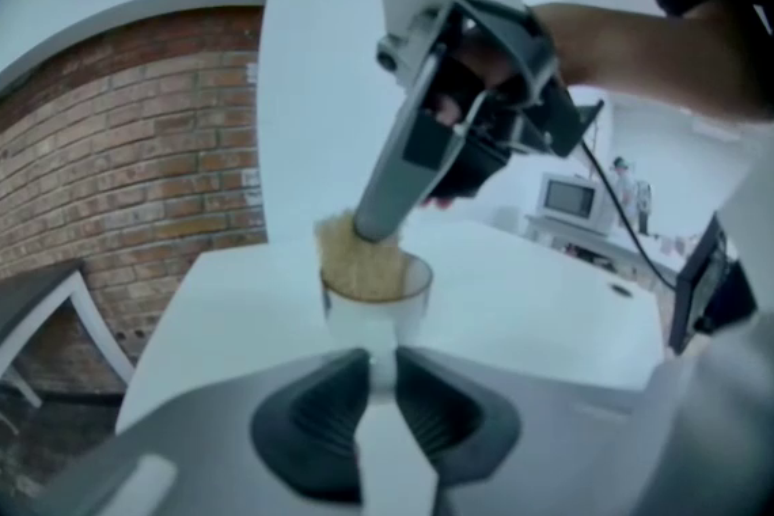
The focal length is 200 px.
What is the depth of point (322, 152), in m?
0.413
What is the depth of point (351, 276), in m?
0.127
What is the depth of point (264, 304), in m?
0.227
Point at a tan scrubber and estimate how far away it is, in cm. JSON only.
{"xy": [363, 269], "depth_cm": 12.8}
